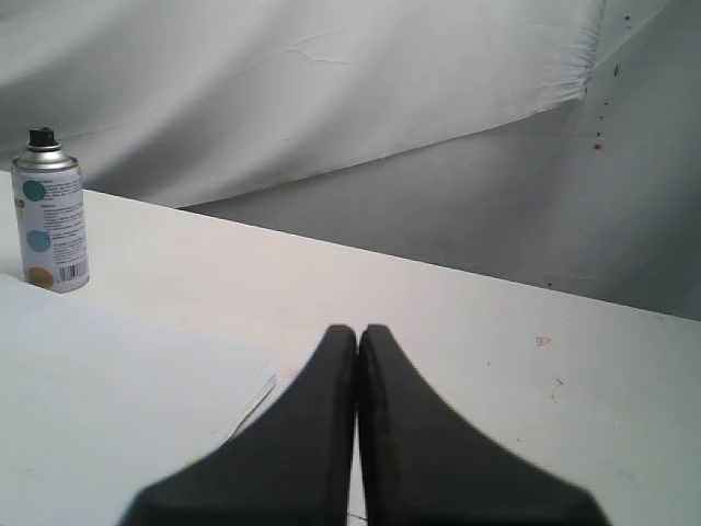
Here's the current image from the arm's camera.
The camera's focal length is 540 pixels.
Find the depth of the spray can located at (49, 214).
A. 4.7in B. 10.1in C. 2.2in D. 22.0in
D

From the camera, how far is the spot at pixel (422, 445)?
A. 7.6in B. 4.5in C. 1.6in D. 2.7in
D

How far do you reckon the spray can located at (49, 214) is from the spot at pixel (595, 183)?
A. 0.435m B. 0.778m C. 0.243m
B

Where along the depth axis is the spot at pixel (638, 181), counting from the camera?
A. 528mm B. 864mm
B

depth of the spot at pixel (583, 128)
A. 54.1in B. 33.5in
B

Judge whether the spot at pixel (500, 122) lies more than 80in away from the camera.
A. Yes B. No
B

